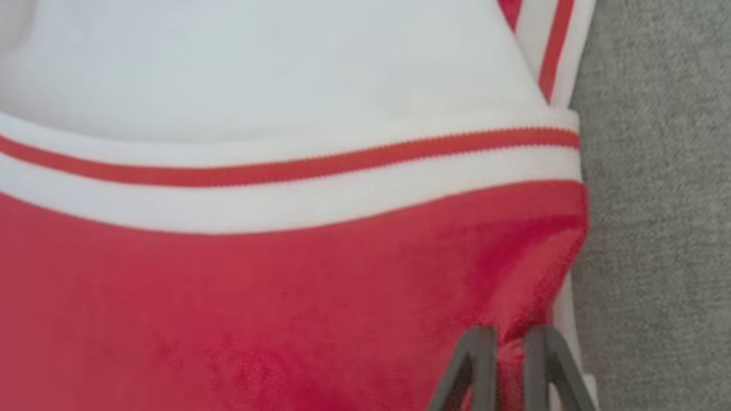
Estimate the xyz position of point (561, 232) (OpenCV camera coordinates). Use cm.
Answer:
(3.4, 0.4, 10.7)

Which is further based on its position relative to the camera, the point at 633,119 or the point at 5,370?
the point at 5,370

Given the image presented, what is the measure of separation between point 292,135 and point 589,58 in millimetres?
61

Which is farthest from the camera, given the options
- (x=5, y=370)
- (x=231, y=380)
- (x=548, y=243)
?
(x=5, y=370)

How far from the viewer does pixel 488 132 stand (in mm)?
112

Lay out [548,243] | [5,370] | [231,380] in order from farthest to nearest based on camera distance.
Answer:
[5,370]
[231,380]
[548,243]

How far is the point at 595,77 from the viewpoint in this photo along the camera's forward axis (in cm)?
12.4

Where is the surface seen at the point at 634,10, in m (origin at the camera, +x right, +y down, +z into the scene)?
(0.054, -0.040, 0.125)

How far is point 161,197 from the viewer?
5.45 inches

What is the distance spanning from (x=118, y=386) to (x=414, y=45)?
0.292 ft

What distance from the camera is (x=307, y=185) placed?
0.126m

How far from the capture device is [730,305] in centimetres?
10.3

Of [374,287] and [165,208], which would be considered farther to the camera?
[165,208]

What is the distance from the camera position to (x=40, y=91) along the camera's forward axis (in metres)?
0.160

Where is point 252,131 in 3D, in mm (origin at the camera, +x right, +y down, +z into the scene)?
(-21, -14, 137)

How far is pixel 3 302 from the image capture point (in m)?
0.153

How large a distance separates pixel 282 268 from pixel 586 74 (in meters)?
0.071

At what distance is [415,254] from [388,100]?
31 millimetres

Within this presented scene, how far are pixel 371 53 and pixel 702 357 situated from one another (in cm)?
8.6

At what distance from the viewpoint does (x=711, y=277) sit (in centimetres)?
10.5

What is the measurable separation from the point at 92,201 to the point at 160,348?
0.110 feet

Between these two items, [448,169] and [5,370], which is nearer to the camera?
[448,169]

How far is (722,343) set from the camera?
0.102 metres
